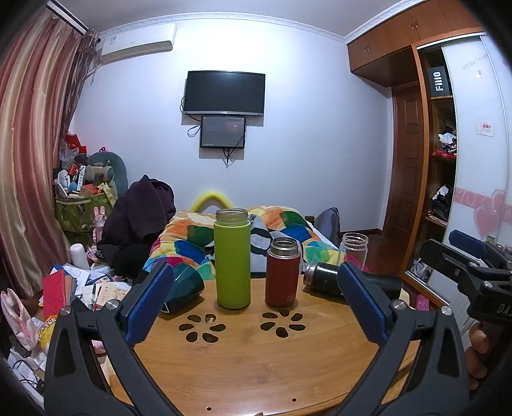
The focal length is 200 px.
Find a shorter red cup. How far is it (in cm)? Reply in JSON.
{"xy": [283, 272], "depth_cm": 31.8}
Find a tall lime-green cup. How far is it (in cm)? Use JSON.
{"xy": [233, 259], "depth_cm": 31.1}
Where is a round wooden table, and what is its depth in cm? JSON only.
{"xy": [250, 368], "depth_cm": 19.4}
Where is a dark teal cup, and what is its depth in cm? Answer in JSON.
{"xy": [184, 286], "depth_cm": 30.7}
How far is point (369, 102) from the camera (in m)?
1.894
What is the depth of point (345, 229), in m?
2.226
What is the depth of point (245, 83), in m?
1.568
